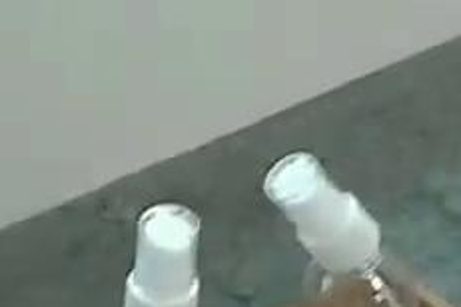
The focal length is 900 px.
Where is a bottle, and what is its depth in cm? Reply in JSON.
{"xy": [364, 304], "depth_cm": 31.8}
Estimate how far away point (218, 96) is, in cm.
50.5
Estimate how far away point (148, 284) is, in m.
0.269
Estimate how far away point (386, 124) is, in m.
0.512
